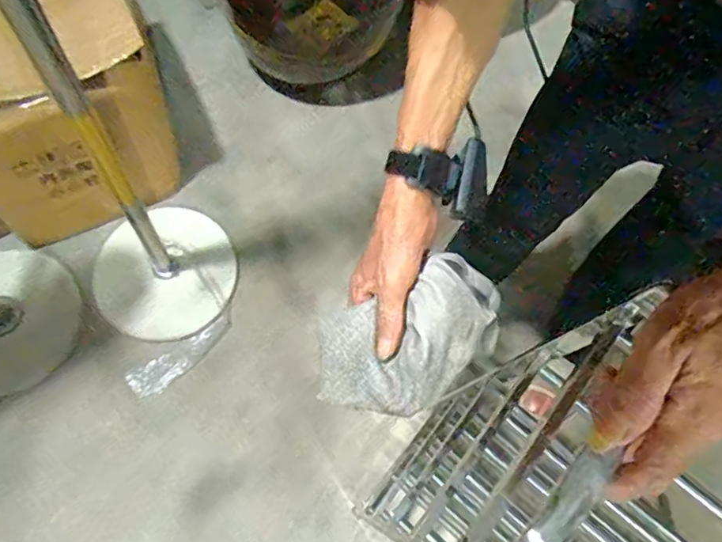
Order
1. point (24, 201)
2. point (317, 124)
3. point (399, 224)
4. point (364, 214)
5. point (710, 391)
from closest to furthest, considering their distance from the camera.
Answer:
point (710, 391), point (399, 224), point (24, 201), point (364, 214), point (317, 124)

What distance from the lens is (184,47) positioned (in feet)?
4.596

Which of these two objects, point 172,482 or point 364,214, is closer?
point 172,482

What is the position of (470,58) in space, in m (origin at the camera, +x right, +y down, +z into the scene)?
(0.088, -0.173, 0.439)

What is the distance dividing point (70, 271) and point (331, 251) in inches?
22.79

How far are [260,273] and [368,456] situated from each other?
0.424 meters

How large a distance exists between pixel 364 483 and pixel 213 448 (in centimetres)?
29.5

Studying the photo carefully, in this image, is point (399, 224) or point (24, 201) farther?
point (24, 201)

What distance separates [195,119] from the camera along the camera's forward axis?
130.0 cm

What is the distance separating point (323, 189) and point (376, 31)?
0.386 meters

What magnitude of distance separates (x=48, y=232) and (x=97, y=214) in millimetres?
102

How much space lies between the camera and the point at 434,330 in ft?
1.425

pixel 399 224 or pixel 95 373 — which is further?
pixel 95 373

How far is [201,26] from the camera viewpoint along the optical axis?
57.44 inches

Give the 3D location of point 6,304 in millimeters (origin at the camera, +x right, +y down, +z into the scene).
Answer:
(-721, 67, 1054)

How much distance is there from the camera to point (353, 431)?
1087 mm

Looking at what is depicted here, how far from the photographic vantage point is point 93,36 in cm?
96.2

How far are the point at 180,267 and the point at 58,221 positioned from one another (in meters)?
0.265

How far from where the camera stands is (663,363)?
32.0 centimetres

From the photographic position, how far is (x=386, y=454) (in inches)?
42.23

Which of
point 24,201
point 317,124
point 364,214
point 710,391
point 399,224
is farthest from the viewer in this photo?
point 317,124

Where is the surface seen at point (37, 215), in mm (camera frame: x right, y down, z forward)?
(-637, -109, 1015)

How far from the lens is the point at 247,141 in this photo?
130.4 cm
